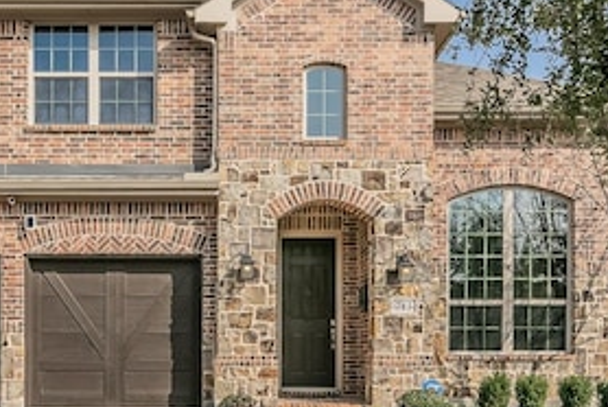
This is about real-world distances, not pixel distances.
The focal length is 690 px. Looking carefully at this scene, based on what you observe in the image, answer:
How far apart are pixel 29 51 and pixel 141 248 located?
12.7 ft

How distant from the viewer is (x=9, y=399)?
1024 cm

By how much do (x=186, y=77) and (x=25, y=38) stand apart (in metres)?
2.78

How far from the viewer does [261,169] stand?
36.9 ft

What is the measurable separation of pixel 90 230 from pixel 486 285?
270 inches

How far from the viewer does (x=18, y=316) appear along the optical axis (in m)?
10.5

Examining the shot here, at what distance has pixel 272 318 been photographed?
10.9m

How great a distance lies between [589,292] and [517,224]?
1.67 metres

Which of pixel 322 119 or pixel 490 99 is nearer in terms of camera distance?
pixel 490 99

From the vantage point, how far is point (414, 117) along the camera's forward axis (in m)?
11.7

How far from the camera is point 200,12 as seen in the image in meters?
11.3

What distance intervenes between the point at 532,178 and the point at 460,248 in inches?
66.6

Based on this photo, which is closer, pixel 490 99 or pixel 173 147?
pixel 490 99

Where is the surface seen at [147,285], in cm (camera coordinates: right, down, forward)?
(-255, 133, 1100)

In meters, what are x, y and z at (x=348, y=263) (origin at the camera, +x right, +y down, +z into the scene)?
(0.75, 1.07, 12.26)

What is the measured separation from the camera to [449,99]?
13.1 m

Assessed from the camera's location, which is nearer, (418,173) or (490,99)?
(490,99)

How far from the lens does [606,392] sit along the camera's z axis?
11496 millimetres

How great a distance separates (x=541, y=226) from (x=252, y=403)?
5.97 m

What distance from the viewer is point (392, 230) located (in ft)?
37.4

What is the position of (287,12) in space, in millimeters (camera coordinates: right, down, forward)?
(-315, -3028, 11586)
